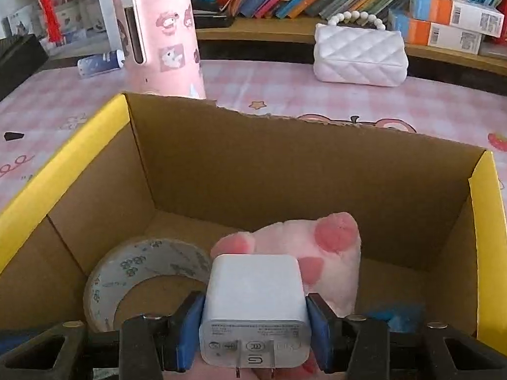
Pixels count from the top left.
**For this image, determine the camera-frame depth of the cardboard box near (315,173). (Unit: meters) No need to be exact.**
roughly 0.22 meters

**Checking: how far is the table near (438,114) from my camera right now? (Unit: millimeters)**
roughly 409 millimeters

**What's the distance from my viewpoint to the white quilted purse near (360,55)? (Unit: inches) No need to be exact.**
roughly 17 inches

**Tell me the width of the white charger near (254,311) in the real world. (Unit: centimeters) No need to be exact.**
roughly 3 centimeters

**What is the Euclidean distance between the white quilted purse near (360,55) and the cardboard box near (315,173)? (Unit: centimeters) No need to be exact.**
roughly 29 centimeters

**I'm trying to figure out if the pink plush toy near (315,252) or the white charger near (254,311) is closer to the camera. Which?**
the white charger

